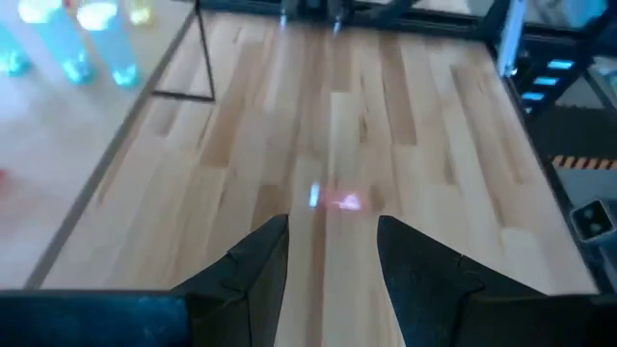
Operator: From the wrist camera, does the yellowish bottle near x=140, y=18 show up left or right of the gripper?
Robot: left
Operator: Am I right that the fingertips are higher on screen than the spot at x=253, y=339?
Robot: yes
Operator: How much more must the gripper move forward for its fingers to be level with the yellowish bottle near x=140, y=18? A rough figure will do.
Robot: approx. 0.26 meters
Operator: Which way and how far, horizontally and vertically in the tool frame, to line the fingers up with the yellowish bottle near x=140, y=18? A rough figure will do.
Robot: left by 0.19 meters and up by 0.10 meters
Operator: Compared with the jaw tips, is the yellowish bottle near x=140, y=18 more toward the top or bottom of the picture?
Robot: top
